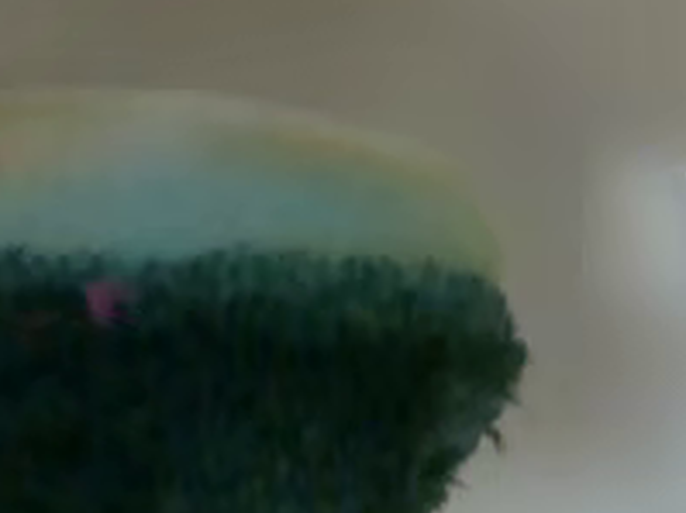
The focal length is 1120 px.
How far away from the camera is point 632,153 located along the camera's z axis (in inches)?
4.78

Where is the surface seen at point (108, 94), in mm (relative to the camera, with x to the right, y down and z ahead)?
(-20, -14, 95)

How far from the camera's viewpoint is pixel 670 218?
0.410 feet

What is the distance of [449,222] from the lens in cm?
11.3

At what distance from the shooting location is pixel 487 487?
0.120m

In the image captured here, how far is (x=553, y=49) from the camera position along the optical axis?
0.115m

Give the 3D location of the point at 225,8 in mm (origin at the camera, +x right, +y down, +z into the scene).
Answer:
(-11, -22, 99)

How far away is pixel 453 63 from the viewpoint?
0.111 metres

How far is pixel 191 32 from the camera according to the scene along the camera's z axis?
0.098 metres

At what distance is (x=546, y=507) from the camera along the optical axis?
12.4cm

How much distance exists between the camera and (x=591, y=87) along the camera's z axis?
0.118m
